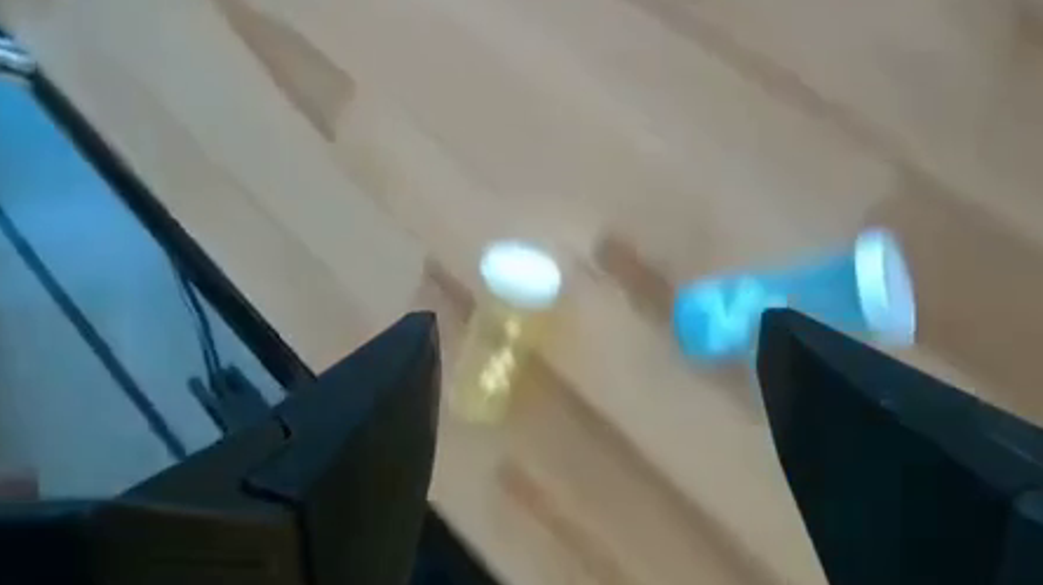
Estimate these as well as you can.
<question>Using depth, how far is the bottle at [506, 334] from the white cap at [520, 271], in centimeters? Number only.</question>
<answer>3.6</answer>
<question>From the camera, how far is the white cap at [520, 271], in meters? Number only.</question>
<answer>0.265</answer>
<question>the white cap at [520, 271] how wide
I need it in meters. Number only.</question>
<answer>0.030</answer>
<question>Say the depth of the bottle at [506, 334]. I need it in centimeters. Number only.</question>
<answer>28.9</answer>
